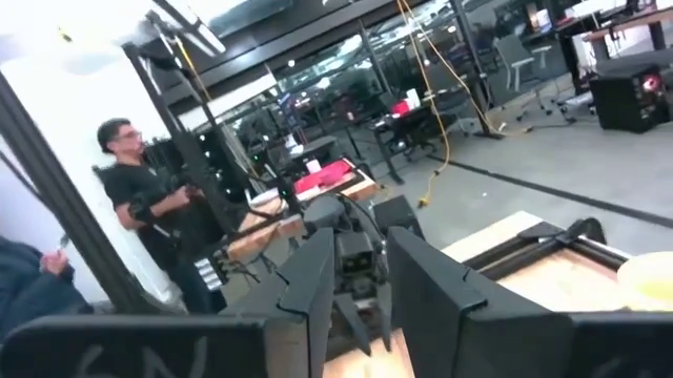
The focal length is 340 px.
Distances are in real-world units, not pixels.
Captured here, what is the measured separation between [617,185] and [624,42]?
5.248ft

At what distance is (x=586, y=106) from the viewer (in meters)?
3.324

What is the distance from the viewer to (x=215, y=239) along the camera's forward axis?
1.805 metres

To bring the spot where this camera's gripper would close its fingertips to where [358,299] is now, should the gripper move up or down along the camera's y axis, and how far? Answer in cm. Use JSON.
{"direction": "down", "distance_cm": 12.7}

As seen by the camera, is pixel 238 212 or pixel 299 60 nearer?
pixel 238 212

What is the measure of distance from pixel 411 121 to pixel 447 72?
2.354 ft

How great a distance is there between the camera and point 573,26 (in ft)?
10.341

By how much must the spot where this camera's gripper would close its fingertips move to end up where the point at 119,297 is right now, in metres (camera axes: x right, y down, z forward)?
(-0.355, 0.160, 0.438)

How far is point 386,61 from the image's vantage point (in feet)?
13.179

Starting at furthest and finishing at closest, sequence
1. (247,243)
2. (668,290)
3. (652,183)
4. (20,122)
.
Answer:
(652,183) → (247,243) → (20,122) → (668,290)

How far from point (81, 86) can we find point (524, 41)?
14.367 feet

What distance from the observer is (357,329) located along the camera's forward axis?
1.324ft

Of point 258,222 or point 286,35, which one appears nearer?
point 258,222

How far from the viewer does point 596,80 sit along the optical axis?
2.757 metres

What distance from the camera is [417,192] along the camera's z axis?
133.09 inches

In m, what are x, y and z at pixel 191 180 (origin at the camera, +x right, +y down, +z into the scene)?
(-0.790, -0.039, 1.910)

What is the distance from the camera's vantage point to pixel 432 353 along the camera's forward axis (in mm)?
74

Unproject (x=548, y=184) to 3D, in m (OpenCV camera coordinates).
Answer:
(1.551, -0.020, 2.460)

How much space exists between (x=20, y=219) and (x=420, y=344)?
2600 mm

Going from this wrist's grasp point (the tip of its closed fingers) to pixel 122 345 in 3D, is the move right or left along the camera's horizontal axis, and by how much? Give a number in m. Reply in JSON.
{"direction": "left", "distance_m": 0.032}

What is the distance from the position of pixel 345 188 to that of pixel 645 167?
1.949 meters

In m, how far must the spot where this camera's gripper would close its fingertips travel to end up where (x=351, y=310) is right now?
0.339

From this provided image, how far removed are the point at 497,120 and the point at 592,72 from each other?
125.2cm

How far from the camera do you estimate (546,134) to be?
3349 mm

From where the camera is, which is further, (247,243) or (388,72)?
(388,72)

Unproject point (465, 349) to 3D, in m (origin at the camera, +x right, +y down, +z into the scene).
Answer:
(0.023, 0.029, 0.060)

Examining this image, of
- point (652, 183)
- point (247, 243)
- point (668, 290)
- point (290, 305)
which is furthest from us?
point (652, 183)
